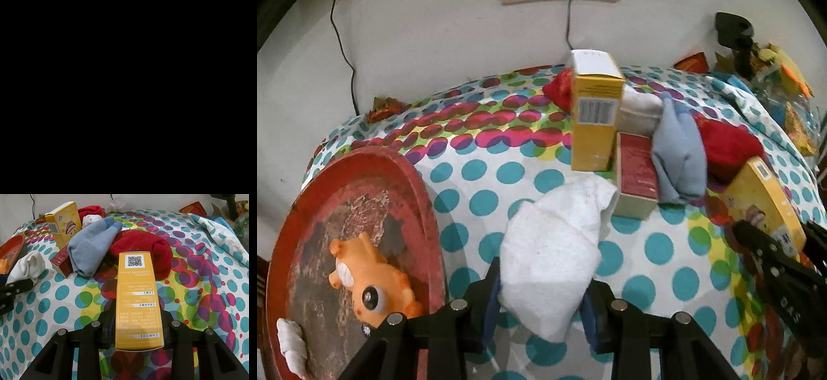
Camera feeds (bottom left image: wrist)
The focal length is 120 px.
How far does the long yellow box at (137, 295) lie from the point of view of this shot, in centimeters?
8.1 centimeters
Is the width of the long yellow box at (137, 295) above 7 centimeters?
nope
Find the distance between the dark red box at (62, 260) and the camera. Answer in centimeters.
13.7 centimeters
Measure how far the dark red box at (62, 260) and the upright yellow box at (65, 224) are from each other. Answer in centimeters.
6.2 centimeters
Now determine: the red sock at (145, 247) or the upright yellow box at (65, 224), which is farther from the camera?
the upright yellow box
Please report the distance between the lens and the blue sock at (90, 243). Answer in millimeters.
135 millimeters
